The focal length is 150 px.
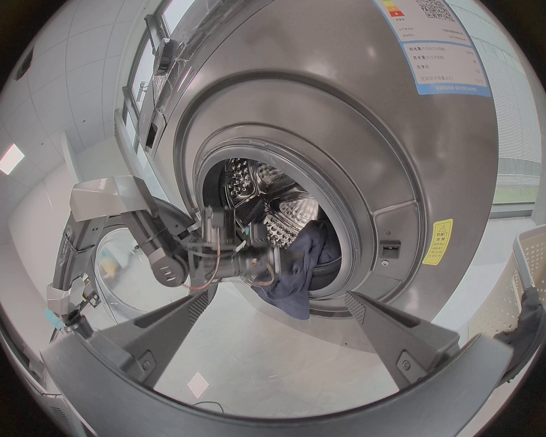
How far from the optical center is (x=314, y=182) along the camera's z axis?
13.5cm

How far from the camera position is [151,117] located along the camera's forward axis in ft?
0.64

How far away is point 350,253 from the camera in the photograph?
158 millimetres

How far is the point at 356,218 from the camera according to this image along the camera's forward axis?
136mm

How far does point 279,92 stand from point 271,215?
0.53 meters

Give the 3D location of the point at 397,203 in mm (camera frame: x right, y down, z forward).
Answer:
(106, -13, 103)

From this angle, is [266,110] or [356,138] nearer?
[356,138]

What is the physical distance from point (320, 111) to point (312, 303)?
0.33m

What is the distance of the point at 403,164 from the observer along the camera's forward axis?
0.273 feet

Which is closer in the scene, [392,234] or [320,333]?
[392,234]

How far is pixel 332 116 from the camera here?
9.5cm

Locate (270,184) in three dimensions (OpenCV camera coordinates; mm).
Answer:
(-13, -132, 566)

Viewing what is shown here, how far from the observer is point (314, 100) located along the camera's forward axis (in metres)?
0.09

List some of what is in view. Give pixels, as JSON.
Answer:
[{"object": "garment", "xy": [299, 274]}]

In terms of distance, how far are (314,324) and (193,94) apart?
1.787 ft

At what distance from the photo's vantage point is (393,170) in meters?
0.09

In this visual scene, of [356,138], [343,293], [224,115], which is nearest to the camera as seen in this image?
[356,138]

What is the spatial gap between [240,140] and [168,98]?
0.16 metres
